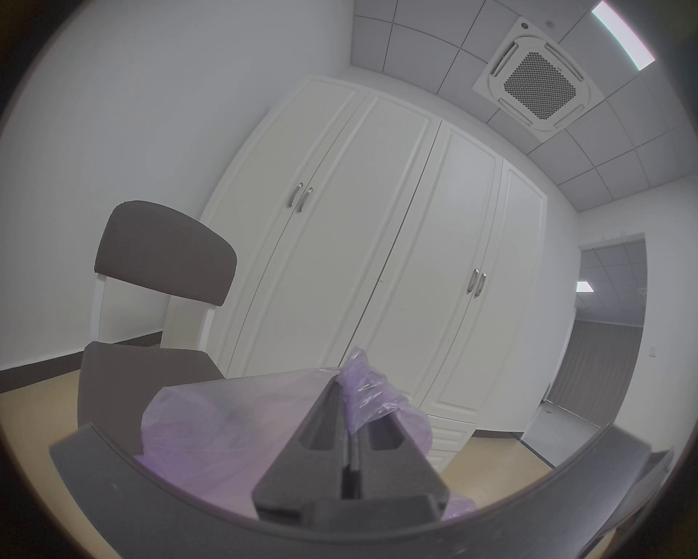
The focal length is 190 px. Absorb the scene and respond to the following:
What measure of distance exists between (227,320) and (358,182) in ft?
2.468

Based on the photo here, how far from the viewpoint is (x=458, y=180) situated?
71.1 centimetres

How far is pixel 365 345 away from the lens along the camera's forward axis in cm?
66.9

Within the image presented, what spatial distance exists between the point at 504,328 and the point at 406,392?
0.545 m

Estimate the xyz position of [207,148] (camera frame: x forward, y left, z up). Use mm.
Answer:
(564, 583, 547)

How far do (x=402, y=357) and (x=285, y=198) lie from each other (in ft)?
2.506

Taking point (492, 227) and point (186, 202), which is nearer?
point (186, 202)

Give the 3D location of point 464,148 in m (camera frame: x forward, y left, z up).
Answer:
(0.718, -0.567, 0.647)

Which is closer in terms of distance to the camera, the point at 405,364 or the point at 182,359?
the point at 182,359

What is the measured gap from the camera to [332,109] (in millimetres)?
699

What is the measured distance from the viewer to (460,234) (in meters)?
0.704

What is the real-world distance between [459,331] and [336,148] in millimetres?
921

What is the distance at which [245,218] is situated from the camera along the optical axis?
672 millimetres

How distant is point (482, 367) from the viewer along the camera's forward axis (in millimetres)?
697

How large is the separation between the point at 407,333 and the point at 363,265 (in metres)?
0.310

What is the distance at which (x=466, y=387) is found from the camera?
27.26 inches

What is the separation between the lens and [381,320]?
68.3 centimetres

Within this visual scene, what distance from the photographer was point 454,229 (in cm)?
70.3

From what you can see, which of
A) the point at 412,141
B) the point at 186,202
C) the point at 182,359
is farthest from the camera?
the point at 412,141

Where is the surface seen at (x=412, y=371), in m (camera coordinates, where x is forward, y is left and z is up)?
(0.685, -0.252, -0.360)

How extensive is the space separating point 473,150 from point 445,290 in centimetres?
73.1

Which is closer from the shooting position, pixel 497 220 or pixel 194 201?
pixel 194 201

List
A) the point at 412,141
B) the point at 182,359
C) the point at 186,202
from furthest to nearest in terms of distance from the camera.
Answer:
the point at 412,141 → the point at 186,202 → the point at 182,359
